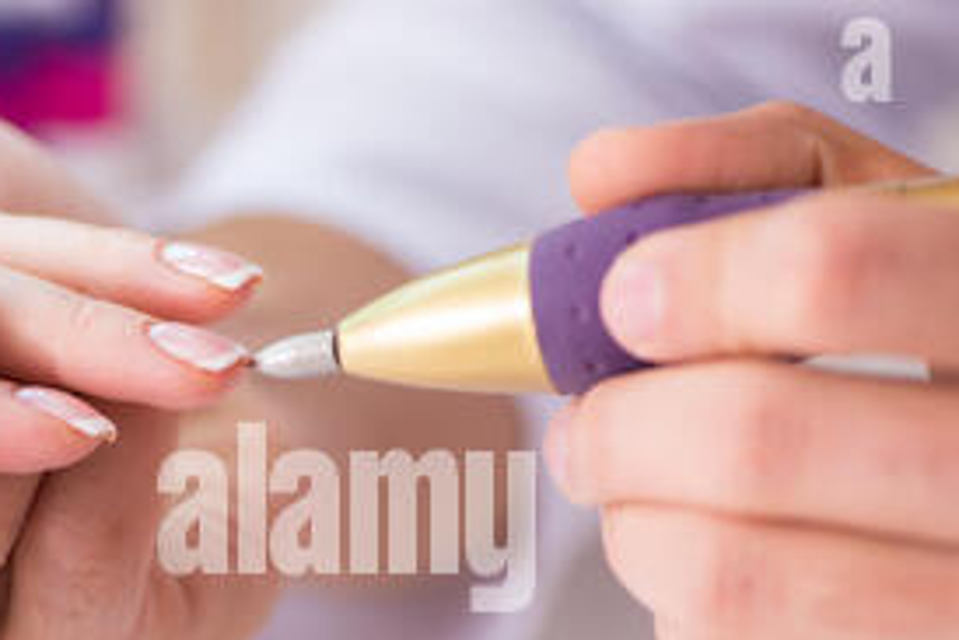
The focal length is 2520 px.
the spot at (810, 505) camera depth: 0.299 meters
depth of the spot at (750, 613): 0.307 meters
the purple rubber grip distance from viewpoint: 0.311 meters
